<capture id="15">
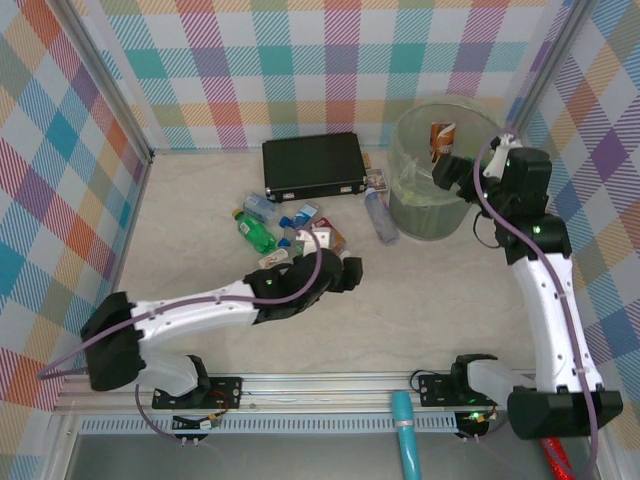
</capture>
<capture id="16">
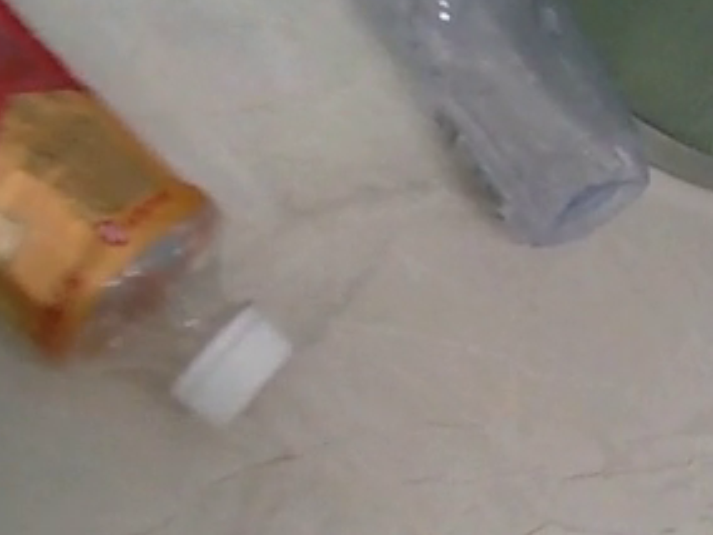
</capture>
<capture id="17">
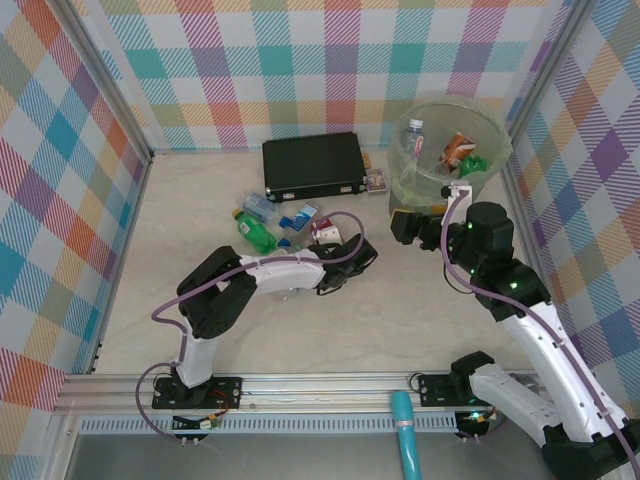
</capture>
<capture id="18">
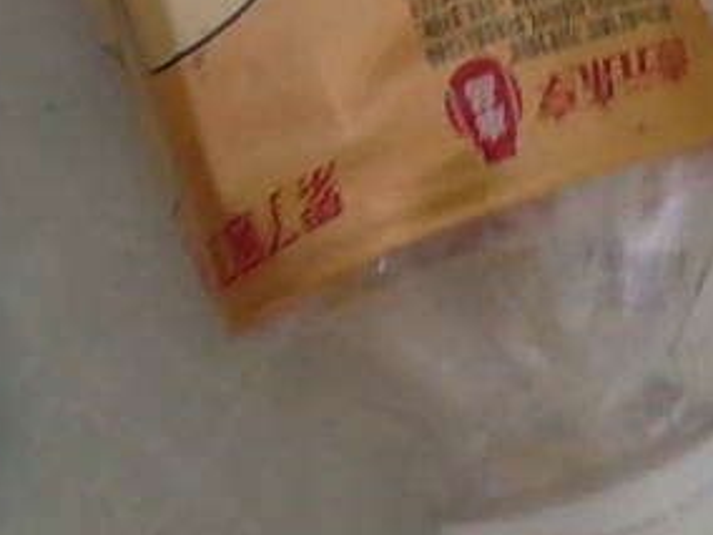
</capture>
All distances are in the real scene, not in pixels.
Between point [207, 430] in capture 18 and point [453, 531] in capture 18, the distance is 38mm.
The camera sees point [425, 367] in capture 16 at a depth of 305mm.
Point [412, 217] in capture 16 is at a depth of 331mm.
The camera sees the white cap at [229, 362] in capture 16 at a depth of 245mm.
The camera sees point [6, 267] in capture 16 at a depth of 235mm.
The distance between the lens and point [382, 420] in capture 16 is 292mm.
